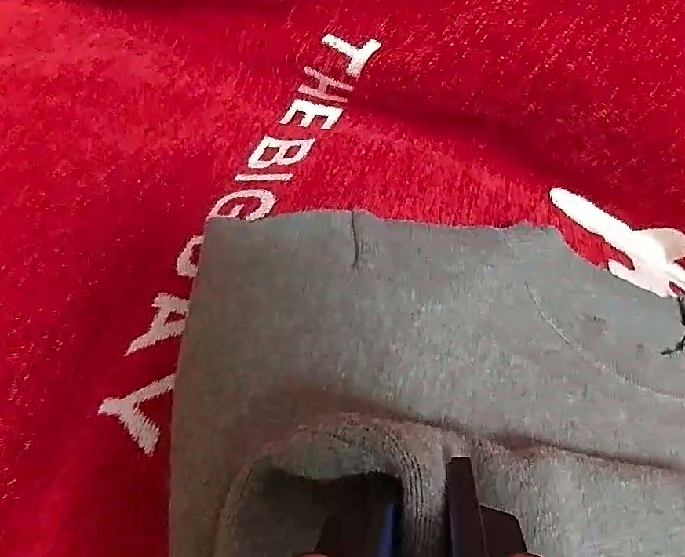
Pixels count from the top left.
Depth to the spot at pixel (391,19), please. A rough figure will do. Around 23 centimetres
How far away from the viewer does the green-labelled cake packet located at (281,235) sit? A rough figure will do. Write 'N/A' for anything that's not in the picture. N/A
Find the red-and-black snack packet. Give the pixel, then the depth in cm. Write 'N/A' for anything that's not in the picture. N/A
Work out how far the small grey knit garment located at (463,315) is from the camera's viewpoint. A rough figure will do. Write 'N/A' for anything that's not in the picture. Around 19 centimetres
